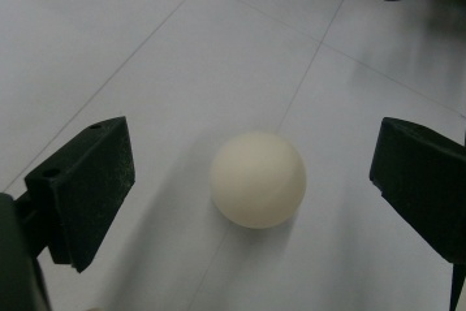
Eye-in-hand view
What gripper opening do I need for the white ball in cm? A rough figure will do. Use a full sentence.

Side to side, the width of the white ball is about 4cm.

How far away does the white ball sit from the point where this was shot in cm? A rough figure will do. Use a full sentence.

The depth at the white ball is 10cm.

